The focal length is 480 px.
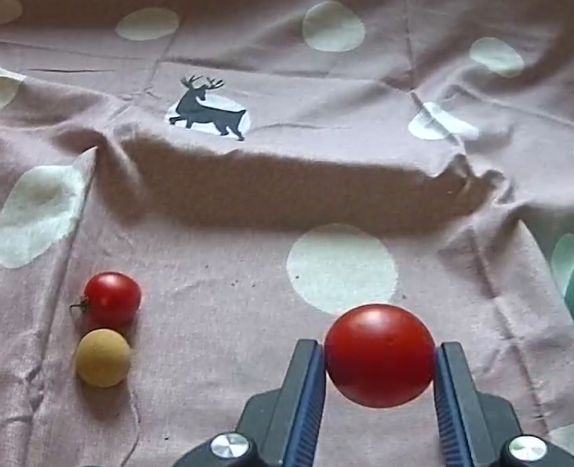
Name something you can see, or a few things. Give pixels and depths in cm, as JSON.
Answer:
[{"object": "tomato", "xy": [380, 354], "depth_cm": 11.4}, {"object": "cloth", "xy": [352, 162], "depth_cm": 31.0}, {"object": "tan ball", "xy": [103, 358], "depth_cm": 20.4}]

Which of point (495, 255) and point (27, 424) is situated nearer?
point (27, 424)

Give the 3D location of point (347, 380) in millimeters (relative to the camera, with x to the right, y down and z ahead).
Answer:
(14, 37, 118)

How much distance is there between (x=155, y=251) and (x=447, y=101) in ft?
1.000

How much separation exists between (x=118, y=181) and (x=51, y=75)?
18.7 centimetres

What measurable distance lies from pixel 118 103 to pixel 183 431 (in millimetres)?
233

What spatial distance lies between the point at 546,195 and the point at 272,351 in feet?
0.827

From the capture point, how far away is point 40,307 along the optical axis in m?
0.201

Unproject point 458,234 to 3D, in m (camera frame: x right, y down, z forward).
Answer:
(0.113, 0.001, 0.303)

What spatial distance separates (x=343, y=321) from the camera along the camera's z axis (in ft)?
0.406

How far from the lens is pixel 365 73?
0.447 meters

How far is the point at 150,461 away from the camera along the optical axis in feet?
0.624

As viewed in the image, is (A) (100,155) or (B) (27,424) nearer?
(B) (27,424)

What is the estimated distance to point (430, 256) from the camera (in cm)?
30.3

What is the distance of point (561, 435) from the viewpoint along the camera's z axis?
7.75 inches

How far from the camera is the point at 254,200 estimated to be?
0.992ft

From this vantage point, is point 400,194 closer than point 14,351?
No

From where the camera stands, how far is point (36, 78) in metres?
0.351
